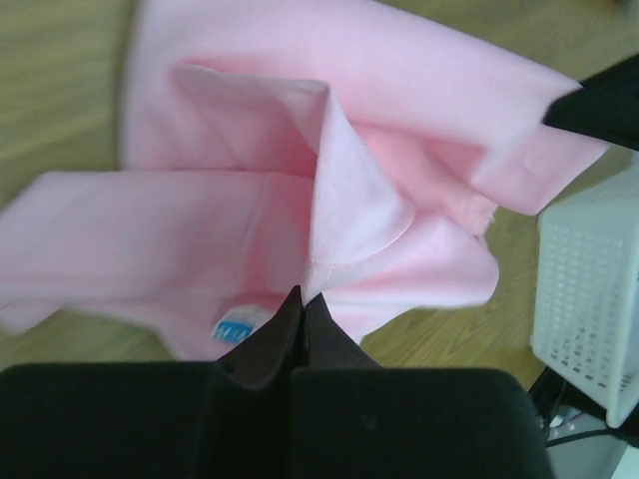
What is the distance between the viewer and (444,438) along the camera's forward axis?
0.030 meters

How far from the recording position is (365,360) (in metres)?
0.080

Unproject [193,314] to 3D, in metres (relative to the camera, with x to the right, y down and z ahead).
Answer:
(-0.067, 0.037, 0.204)

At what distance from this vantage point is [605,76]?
186 millimetres

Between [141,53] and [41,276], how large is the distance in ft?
0.341

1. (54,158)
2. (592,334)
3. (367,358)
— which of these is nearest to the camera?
(367,358)

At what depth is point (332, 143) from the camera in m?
0.147

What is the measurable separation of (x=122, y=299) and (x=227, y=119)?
100 millimetres

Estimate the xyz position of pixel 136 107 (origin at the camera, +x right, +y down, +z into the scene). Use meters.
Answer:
(-0.082, -0.061, 0.172)

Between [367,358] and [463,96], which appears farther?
[463,96]

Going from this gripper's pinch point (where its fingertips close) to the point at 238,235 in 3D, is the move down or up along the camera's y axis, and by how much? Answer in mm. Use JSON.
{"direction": "up", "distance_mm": 24}

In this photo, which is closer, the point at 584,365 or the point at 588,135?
the point at 588,135

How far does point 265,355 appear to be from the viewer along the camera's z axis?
0.082 m

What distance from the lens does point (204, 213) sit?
0.198m

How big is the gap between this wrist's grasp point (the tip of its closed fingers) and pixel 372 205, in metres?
0.046

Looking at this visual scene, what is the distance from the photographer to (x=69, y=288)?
6.62 inches

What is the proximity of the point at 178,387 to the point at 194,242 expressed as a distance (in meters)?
0.173

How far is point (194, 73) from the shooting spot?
17.8cm

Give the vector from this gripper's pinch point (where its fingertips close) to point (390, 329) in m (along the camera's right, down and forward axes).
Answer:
(0.062, 0.050, 0.165)

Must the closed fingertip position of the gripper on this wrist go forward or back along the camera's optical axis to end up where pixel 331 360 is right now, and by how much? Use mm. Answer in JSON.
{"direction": "back", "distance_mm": 71}

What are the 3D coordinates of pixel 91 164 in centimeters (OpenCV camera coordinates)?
(-9.9, -3.4, 16.7)

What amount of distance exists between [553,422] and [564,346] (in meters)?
0.208

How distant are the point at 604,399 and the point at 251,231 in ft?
1.444

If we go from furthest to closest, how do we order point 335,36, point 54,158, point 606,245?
point 606,245 → point 335,36 → point 54,158

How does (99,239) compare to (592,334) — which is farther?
(592,334)

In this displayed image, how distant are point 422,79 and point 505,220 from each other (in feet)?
0.829

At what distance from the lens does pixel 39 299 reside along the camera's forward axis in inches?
6.41
